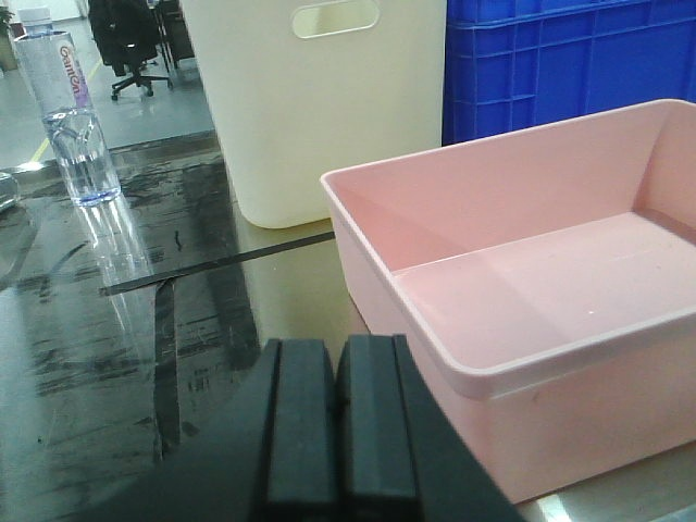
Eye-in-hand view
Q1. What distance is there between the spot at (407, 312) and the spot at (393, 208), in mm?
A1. That's roughly 188 mm.

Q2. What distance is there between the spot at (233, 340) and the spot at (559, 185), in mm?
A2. That's roughly 303 mm.

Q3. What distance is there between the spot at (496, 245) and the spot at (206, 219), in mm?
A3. That's roughly 316 mm.

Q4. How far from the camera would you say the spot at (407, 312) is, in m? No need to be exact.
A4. Somewhere near 0.26 m.

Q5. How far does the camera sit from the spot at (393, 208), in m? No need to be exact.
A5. About 0.43 m.

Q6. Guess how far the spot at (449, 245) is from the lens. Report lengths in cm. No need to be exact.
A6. About 46 cm from the camera.

